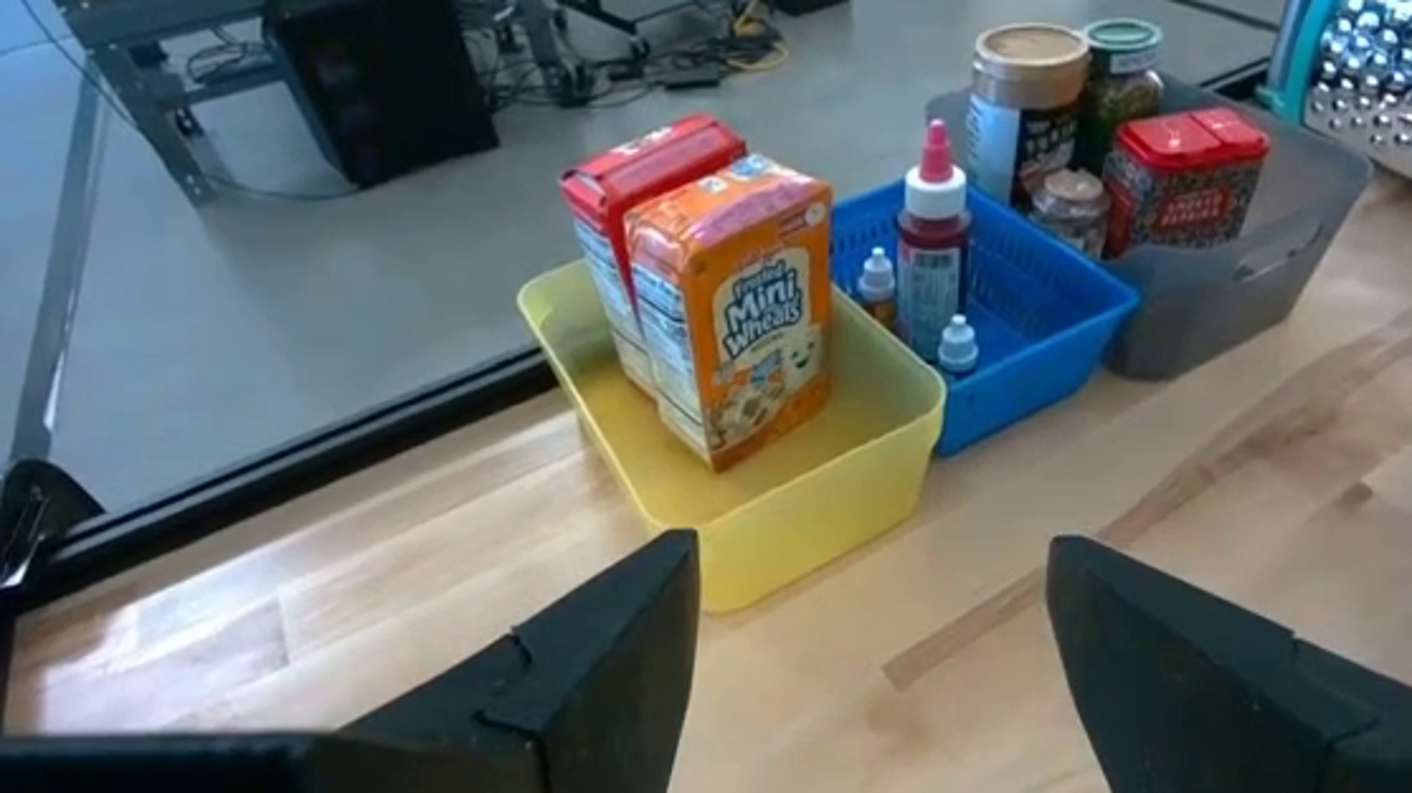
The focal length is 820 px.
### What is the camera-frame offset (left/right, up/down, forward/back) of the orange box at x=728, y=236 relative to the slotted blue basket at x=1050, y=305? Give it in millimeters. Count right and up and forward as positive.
-150, 11, -100

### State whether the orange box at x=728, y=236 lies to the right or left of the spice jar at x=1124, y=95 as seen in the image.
left

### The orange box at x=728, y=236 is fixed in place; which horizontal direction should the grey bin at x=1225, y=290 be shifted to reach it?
left

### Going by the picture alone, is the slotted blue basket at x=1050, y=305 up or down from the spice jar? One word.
down

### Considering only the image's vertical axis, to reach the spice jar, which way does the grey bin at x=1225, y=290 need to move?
up

